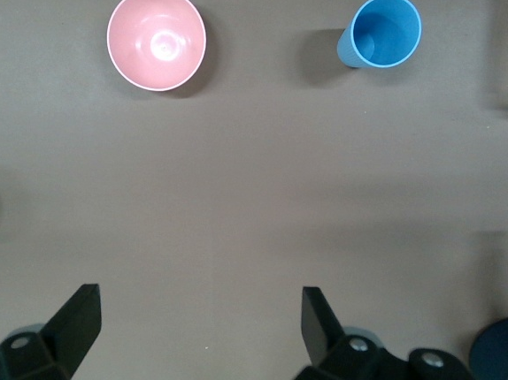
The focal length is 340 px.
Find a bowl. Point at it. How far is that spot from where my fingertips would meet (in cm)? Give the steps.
Where the fingertips would meet: at (204, 293), depth ≈ 16.4 cm
Bowl: at (157, 39), depth ≈ 50.0 cm
Forward = object depth - fingertip depth = 50.0 - 16.4 = 33.6 cm
Right of the fingertips ≈ -9.2 cm
Down from the fingertips ≈ -25.1 cm
Distance = √(forward² + right² + down²) = √(33.6² + (-9.2)² + (-25.1)²) = 42.9 cm
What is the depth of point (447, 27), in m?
0.49
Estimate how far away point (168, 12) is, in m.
0.48
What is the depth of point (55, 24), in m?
0.52
